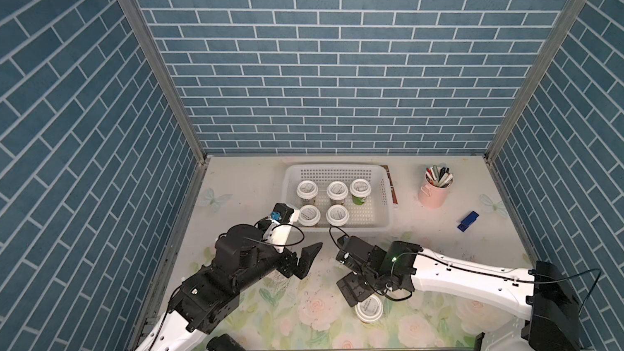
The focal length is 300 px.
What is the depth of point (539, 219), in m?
0.994
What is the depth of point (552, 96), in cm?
93.6
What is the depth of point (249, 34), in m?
0.900
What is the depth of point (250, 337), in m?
0.804
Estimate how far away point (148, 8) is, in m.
0.834
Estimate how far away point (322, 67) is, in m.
0.977
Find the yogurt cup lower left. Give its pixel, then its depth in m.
(307, 190), 1.023 m
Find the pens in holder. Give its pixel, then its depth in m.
(442, 177), 1.026 m
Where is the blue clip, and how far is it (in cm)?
(472, 216), 103.0 cm
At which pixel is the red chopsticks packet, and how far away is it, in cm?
(395, 195), 109.4 cm
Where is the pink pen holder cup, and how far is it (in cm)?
(433, 194), 101.4 cm
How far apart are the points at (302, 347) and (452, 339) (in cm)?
39.6
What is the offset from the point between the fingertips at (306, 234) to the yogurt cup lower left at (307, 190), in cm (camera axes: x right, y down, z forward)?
-2.8, -9.0, 33.0
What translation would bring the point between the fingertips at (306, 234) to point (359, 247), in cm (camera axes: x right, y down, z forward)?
11.3, 1.2, -8.6
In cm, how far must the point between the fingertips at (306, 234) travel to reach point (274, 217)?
14.8
